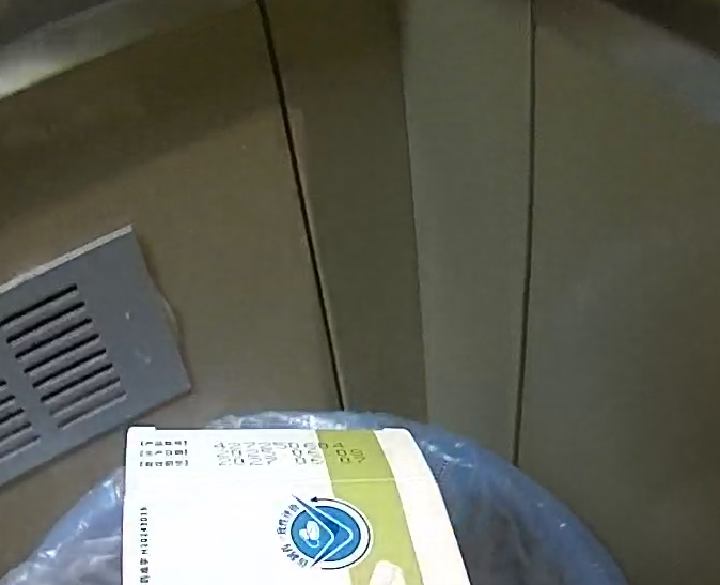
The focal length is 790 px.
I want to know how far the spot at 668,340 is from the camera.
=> 19.7 cm
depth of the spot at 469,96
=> 24.5 cm
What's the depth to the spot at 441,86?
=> 25.8 cm
